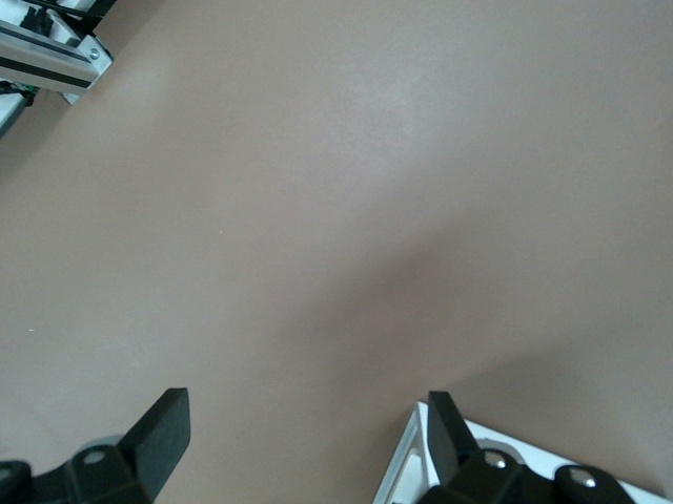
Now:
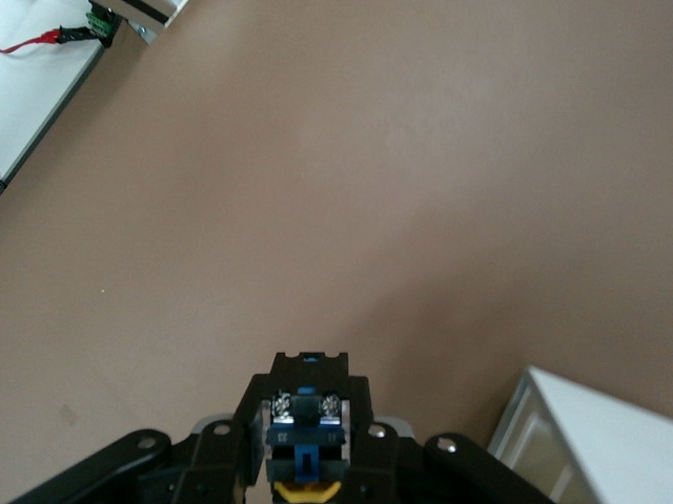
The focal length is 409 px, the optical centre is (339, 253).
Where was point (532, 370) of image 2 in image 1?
[420, 406]
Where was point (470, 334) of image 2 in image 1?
[370, 374]
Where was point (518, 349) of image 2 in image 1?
[411, 387]
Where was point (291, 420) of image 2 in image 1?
out of view
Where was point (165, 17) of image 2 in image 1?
[86, 82]
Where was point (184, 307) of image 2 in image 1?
[113, 346]
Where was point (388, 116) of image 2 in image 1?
[297, 184]
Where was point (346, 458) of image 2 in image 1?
moved
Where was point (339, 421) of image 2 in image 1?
moved
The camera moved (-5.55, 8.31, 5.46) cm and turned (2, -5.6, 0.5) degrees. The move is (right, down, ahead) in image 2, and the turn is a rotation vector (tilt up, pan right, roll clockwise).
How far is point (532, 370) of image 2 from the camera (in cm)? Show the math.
In image 1: (420, 406)
Lens distortion: small
With the camera's turn undone = (420, 406) rotated by (-2, 5.6, -0.5) degrees = (465, 426)
Shift in x = 465 − 532 = -67 px
Pixels from centre = 465 − 339 = 126 px
Depth = (focal length × move right − pixels from centre × move ahead) ÷ shift = (409 × (-5.55) − 126 × 5.46) ÷ (-67) = (-2269.95 − 687.96) ÷ (-67) = -2957.91 ÷ (-67) = 44.1 cm
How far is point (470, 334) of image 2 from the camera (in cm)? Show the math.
In image 1: (370, 374)
Lens distortion: small
With the camera's turn undone = (370, 374) rotated by (-2, 5.6, -0.5) degrees = (412, 391)
Shift in x = 412 − 470 = -58 px
Pixels from centre = 412 − 339 = 73 px
Depth = (focal length × move right − pixels from centre × move ahead) ÷ shift = (409 × (-5.55) − 73 × 5.46) ÷ (-58) = (-2269.95 − 398.58) ÷ (-58) = -2668.53 ÷ (-58) = 46.0 cm
